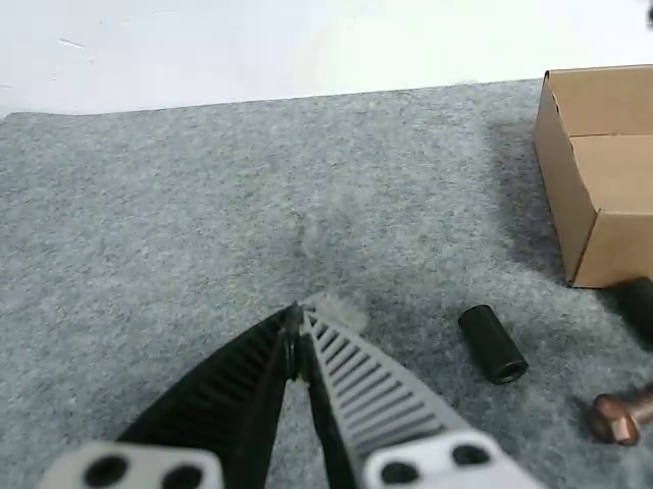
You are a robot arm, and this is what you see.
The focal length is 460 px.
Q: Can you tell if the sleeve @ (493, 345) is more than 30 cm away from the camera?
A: No.
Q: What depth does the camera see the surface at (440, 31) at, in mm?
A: Roughly 390 mm.
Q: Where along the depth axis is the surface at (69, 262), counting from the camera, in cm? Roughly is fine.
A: Roughly 31 cm.
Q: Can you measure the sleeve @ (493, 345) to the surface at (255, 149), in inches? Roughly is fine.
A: Roughly 10 in.
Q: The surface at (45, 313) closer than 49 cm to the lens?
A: Yes.
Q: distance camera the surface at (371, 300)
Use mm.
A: Roughly 250 mm.
